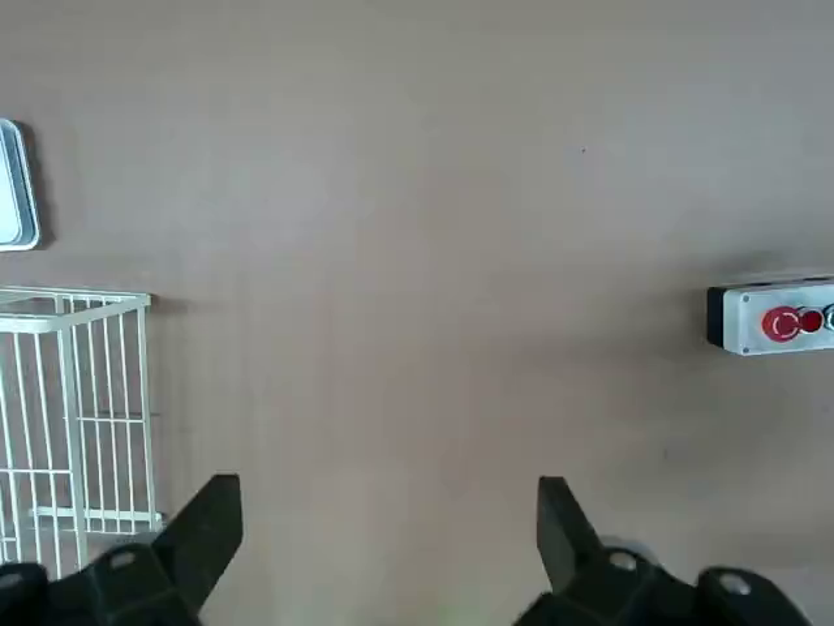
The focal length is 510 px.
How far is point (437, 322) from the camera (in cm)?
61.7
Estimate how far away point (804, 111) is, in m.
0.57
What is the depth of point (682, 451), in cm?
64.2
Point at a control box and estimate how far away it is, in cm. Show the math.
Position in the image: (786, 316)
Edges: (768, 282), (774, 352)
Apparent size = sqrt((774 - 768)^2 + (352 - 282)^2) = 70 px
Real size ≈ 7.7 cm
Distance from the camera = focal length * real size / apparent size = 510 * 7.7 / 70 = 56.1 cm
